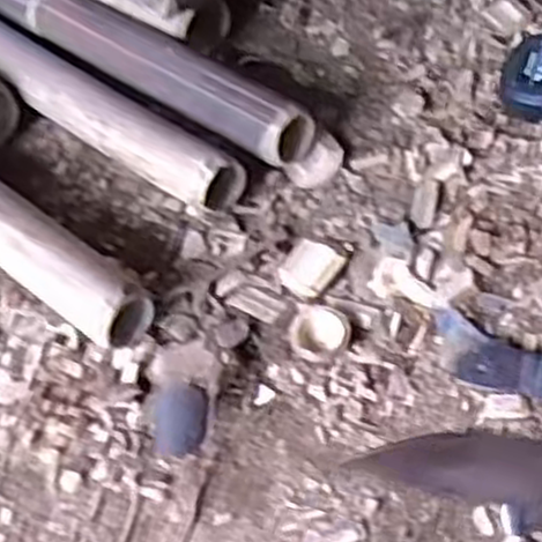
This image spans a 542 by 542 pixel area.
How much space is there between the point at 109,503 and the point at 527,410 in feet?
1.002

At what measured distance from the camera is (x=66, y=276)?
70.6 centimetres

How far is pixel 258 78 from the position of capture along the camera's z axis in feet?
2.682

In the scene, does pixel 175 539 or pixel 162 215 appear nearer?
pixel 175 539

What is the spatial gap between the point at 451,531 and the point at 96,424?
0.272 m

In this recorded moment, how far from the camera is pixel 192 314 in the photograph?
28.58 inches

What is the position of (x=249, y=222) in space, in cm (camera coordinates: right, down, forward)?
(-1.6, -4.1, 76.9)

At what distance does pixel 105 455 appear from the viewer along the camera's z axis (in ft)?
2.245

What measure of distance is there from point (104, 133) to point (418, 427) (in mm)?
367

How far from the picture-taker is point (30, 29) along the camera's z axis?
2.936 ft

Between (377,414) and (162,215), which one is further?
(162,215)

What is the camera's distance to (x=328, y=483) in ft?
2.101

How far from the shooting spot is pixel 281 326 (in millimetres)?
702

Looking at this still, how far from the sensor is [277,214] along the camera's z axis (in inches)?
30.29

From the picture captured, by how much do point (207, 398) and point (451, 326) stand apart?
0.626 ft

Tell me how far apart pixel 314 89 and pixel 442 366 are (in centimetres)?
30.9

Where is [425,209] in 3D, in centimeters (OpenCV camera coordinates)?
(13.0, -5.1, 74.6)

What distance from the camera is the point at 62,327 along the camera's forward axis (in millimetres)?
745

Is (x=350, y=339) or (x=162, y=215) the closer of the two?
(x=350, y=339)

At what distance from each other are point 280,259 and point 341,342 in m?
0.095

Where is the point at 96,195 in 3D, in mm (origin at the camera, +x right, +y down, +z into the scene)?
(-148, -66, 823)
